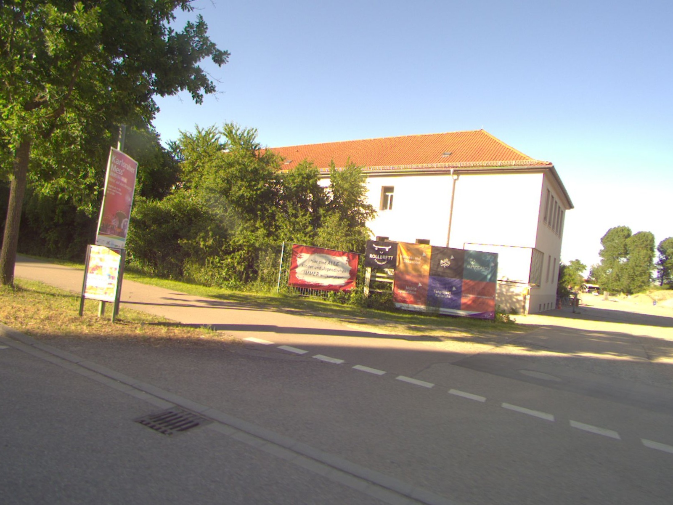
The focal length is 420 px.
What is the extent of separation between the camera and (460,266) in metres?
16.3

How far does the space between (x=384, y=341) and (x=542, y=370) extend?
3029 millimetres

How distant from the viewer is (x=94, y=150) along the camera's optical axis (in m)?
8.67

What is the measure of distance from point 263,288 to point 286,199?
262 inches

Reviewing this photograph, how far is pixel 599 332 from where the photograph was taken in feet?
63.0

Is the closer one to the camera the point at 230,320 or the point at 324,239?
the point at 230,320

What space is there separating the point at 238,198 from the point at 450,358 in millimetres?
12099

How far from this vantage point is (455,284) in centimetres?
1621

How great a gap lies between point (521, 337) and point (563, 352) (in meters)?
2.02

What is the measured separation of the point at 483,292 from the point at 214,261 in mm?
10313

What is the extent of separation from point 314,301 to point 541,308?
66.6ft

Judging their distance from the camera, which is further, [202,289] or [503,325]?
[503,325]

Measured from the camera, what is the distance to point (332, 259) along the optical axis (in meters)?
15.6

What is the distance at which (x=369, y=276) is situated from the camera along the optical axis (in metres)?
16.0

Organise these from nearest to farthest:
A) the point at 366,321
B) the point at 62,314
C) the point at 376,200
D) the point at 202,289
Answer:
the point at 62,314, the point at 366,321, the point at 202,289, the point at 376,200

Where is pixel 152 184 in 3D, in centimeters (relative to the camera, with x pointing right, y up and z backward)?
(-1011, 356, -2246)

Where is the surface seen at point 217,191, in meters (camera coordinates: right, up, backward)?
(-4.97, 2.45, -17.16)

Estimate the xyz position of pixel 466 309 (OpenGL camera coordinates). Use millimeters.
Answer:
(4975, -2090, -16147)

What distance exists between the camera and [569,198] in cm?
3200

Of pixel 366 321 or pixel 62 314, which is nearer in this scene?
pixel 62 314

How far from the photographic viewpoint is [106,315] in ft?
25.1

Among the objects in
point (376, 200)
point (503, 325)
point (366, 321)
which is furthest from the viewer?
point (376, 200)

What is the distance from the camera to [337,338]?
329 inches
